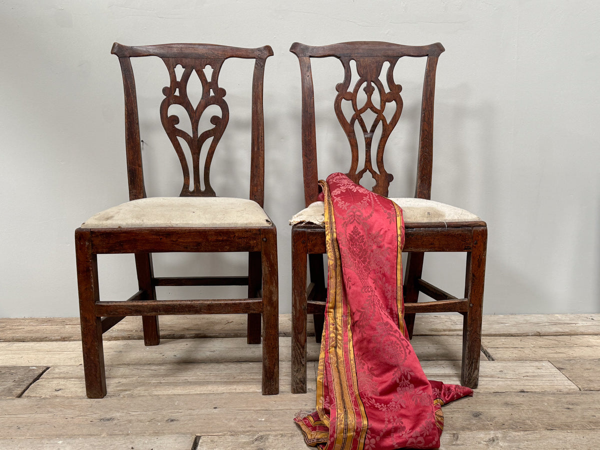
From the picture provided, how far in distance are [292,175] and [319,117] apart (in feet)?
0.82

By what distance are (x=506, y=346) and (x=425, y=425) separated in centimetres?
73

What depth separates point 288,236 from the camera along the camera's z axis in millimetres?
1848

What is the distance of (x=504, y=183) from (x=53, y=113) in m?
1.81

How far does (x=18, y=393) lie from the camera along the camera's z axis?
1.24 m

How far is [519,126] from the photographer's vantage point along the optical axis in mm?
1782

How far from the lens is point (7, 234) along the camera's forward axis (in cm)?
180

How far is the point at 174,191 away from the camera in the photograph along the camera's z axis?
179cm

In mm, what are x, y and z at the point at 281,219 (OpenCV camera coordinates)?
(-77, -24, 1840)

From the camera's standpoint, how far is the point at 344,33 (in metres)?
1.70

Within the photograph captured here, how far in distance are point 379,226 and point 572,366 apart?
0.83 metres

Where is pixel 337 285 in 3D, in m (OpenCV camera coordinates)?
(0.10, 0.16, 1.17)

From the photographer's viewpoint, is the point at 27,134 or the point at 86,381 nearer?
the point at 86,381

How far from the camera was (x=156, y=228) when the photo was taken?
1.15 m

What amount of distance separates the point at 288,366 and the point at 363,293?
0.46 m

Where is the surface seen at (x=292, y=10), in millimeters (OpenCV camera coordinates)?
(-29, -812, 1688)

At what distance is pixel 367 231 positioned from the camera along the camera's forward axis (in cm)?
116

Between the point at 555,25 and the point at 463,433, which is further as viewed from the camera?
the point at 555,25

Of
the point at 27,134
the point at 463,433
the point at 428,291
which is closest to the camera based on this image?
the point at 463,433

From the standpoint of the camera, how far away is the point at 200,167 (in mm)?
1772

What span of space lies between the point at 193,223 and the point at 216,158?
67 cm

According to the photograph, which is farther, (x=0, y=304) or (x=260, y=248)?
(x=0, y=304)

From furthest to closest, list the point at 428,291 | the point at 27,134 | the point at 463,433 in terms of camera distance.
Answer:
the point at 27,134
the point at 428,291
the point at 463,433
